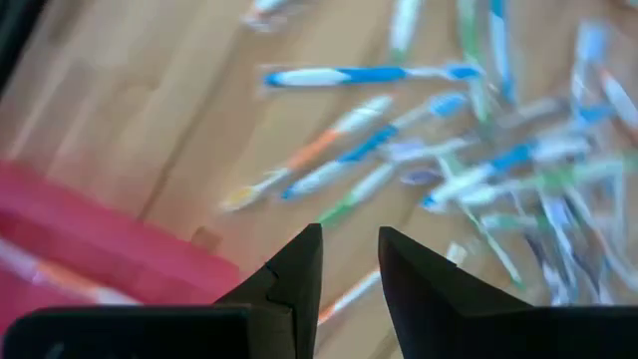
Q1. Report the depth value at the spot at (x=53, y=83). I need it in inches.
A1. 10 inches.

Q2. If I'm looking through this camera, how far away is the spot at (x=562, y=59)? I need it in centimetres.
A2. The spot at (x=562, y=59) sits about 30 centimetres away.

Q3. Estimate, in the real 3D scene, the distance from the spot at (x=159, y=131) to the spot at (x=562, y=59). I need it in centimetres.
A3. About 37 centimetres, straight-line.

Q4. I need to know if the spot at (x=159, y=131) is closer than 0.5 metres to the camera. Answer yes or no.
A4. yes

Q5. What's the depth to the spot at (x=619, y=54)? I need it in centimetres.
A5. Close to 30 centimetres.

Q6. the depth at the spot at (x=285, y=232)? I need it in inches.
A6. I'd say 12 inches.

